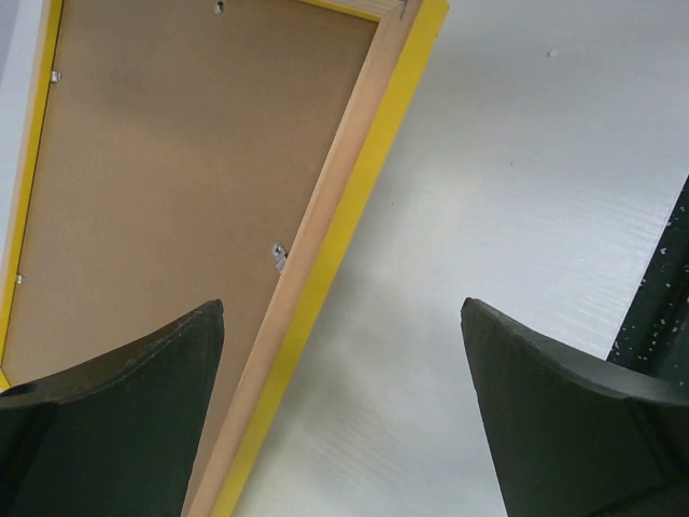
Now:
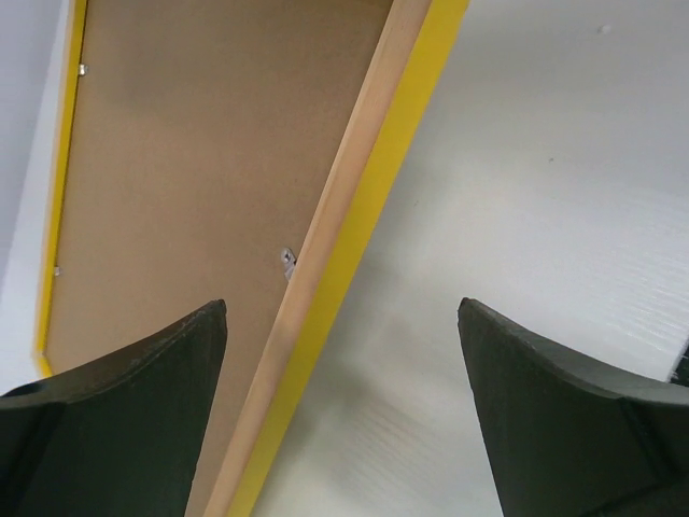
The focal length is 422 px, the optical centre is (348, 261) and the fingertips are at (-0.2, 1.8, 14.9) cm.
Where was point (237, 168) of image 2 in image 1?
[227, 170]
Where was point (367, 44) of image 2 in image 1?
[352, 63]
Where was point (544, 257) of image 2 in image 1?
[505, 252]
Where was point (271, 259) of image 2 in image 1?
[261, 254]
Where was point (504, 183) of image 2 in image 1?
[468, 184]
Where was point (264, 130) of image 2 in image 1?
[255, 134]
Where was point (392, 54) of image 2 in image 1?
[377, 72]
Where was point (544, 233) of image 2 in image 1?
[505, 229]
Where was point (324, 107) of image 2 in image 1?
[313, 116]
